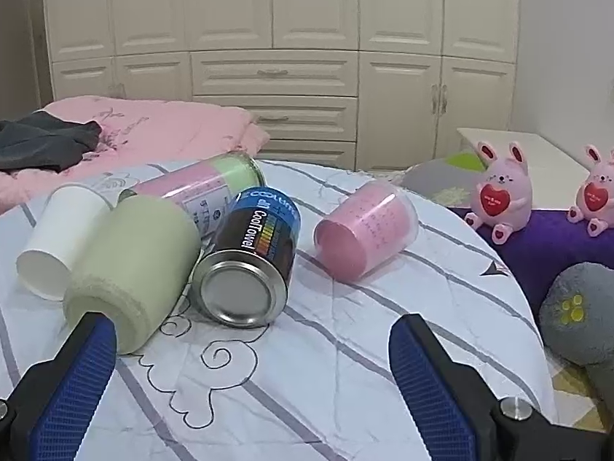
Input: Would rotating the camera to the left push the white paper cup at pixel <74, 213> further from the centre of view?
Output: No.
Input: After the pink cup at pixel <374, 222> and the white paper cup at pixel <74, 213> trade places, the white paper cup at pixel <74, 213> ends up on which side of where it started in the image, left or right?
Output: Right.
